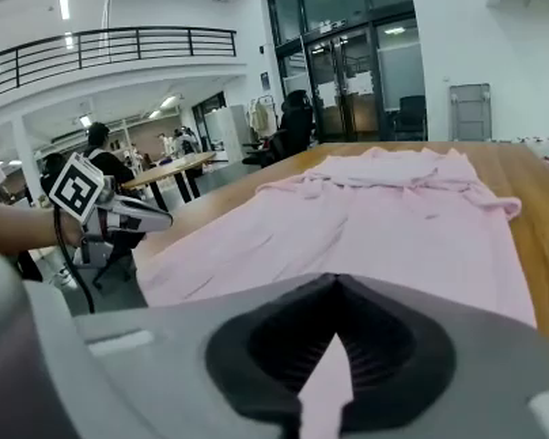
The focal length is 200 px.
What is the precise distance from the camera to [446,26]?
4.745 feet

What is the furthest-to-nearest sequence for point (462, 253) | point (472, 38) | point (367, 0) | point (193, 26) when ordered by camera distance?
point (193, 26)
point (367, 0)
point (472, 38)
point (462, 253)

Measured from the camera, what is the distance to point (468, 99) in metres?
1.794

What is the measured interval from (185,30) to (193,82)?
4.269ft

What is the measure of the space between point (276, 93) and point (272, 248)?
5.284 meters

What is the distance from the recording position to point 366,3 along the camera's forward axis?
224.2cm

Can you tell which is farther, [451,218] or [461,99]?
[461,99]

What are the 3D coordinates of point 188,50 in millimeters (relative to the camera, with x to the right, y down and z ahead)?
(-2373, -3797, 3971)

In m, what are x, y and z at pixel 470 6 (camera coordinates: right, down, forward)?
(2.614, -3.033, 0.982)

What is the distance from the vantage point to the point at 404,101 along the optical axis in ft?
8.984

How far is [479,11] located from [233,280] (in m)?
4.145

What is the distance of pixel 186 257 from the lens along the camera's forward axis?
398 mm

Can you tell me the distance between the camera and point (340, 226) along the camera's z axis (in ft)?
1.116

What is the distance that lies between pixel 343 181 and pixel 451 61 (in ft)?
11.555

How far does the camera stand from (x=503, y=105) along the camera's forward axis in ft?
4.724

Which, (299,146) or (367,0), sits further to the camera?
(367,0)

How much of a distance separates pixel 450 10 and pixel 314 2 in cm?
304.6

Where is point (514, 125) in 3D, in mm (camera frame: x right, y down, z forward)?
(3468, -1233, 1444)

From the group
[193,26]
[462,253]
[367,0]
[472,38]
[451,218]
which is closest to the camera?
[462,253]

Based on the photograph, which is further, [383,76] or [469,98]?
[383,76]

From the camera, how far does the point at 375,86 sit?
3050mm

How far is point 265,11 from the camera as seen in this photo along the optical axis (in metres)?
3.643

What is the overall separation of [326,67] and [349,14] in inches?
49.50
